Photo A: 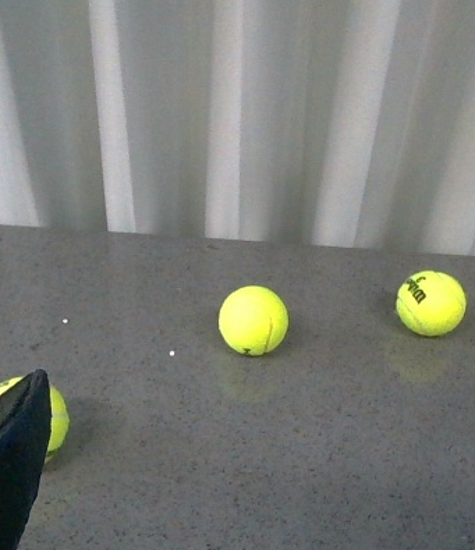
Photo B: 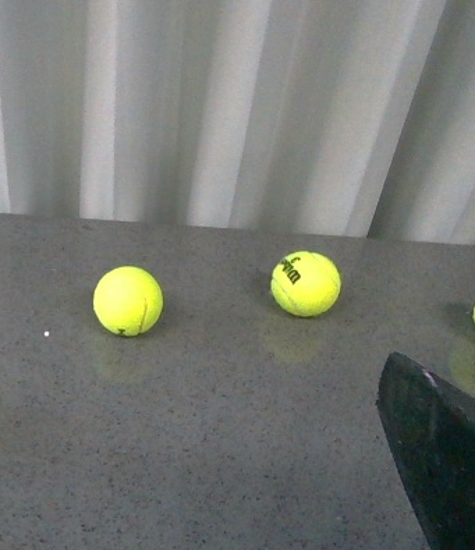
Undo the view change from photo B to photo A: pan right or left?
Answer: right
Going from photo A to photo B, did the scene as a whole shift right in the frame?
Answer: no
